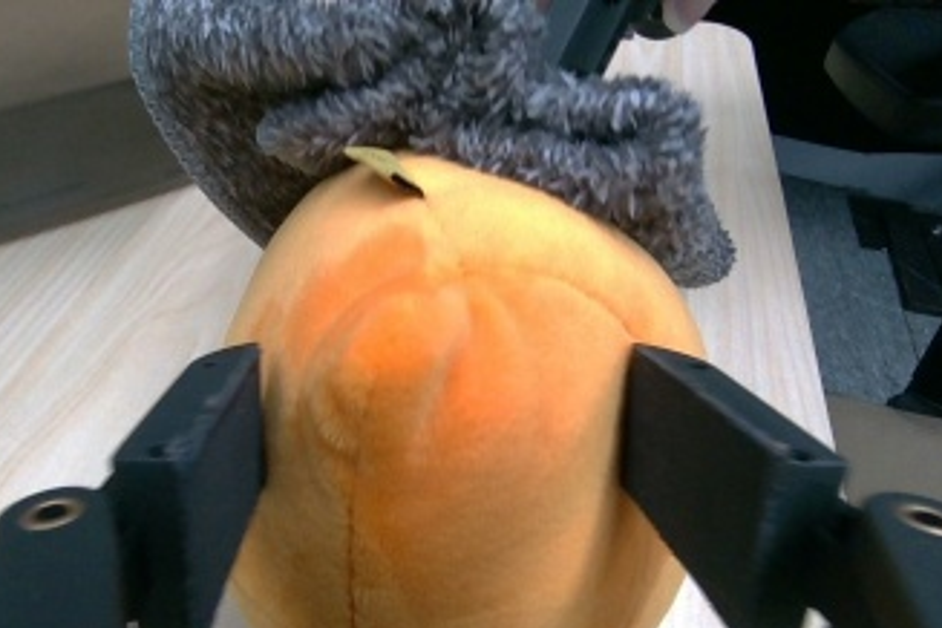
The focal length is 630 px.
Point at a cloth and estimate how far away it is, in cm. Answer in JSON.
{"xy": [456, 99], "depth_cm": 11.1}
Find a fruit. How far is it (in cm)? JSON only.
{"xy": [447, 433], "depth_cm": 8.0}
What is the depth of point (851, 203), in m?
1.294
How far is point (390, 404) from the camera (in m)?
0.078
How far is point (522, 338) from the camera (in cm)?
8.5
